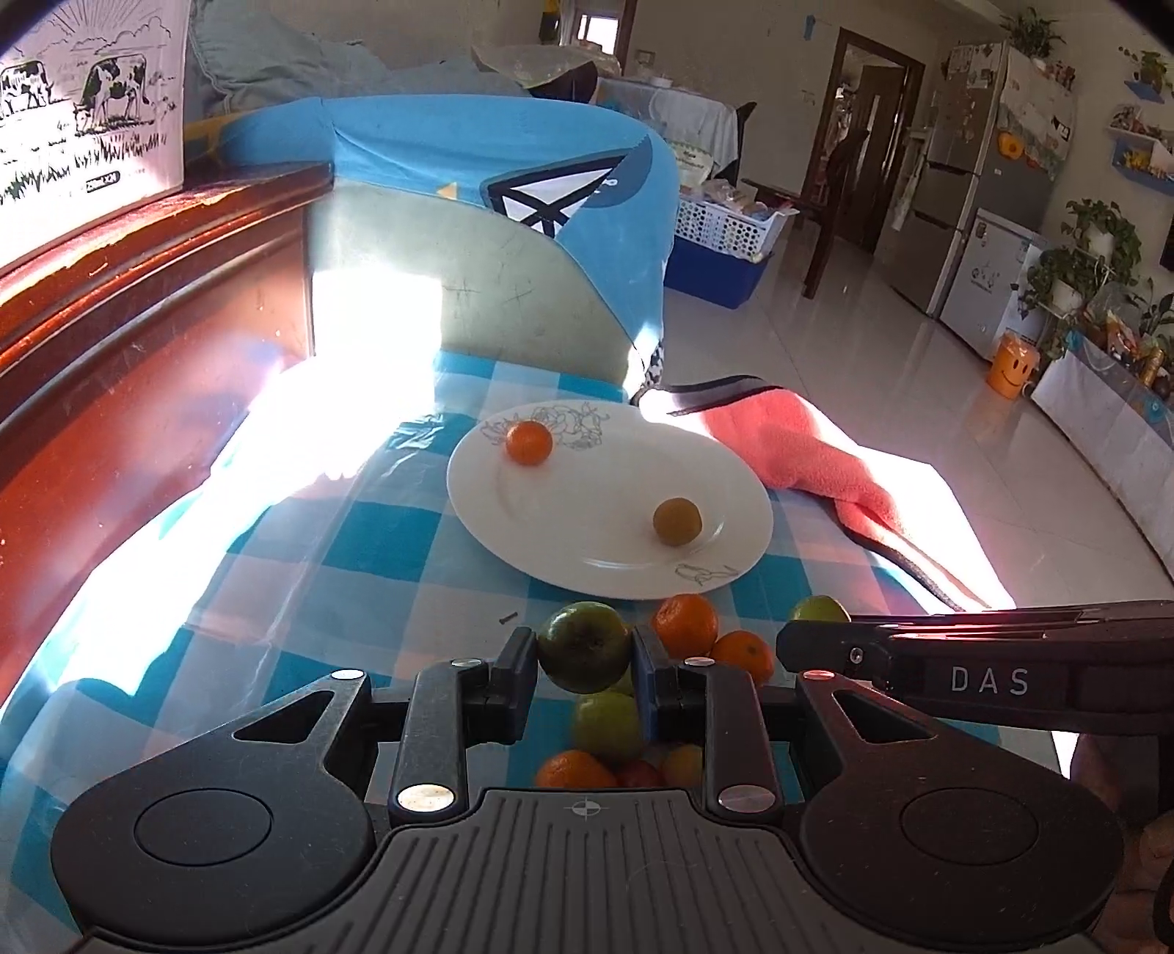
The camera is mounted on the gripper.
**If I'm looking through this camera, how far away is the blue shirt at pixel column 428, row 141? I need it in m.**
Depth: 0.351 metres.

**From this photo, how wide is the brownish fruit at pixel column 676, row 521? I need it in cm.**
About 2.8 centimetres.

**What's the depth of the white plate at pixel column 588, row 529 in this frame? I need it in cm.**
It's about 32.1 centimetres away.

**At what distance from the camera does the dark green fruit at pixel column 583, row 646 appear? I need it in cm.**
14.1 centimetres, roughly.

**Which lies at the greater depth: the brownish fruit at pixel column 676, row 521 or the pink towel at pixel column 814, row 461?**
the pink towel

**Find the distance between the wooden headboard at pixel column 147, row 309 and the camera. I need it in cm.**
About 21.9 centimetres from the camera.

